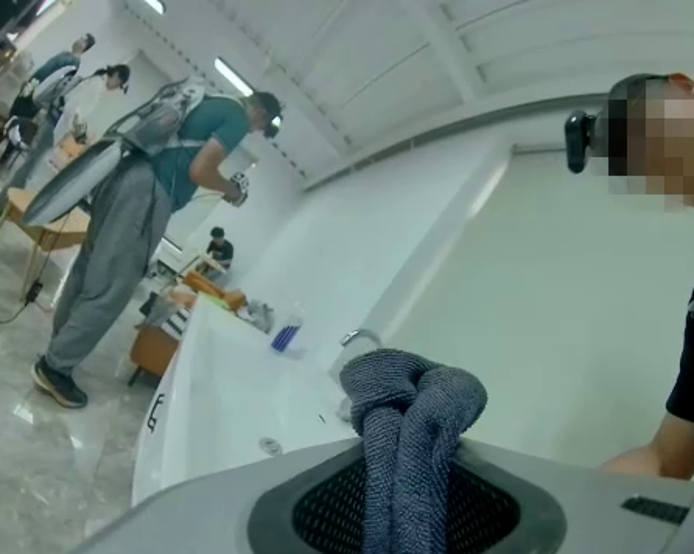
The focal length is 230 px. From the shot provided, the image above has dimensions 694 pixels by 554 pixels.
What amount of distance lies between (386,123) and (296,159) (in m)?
2.499

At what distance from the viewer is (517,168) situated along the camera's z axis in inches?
46.52

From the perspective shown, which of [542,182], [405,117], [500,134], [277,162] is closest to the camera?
[542,182]

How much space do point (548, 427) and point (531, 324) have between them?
33.6cm

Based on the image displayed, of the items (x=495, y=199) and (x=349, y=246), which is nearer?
(x=495, y=199)

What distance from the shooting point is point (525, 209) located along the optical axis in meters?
0.941

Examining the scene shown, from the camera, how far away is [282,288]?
1.917 meters

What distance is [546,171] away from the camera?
100.2 cm

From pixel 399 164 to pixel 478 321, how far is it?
69.42 inches

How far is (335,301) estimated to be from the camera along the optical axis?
1.183 metres

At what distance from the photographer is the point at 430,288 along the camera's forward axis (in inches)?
40.18

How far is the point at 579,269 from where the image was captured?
58.9 centimetres

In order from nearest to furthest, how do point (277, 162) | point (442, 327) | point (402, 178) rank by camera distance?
point (442, 327), point (402, 178), point (277, 162)

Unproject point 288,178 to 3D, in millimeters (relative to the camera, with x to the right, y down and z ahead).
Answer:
(-1140, -1901, 4514)

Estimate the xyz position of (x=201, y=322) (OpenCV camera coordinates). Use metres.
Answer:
(-0.406, 0.113, 0.611)

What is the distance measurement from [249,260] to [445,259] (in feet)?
12.438

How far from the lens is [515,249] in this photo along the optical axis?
2.753 ft

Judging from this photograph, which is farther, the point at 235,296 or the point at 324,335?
the point at 235,296

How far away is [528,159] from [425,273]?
3.535ft

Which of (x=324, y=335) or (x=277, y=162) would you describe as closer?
(x=324, y=335)

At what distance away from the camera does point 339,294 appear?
1189 mm

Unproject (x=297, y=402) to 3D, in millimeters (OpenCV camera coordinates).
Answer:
(-164, 382, 668)

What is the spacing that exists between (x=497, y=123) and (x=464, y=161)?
1.761 feet
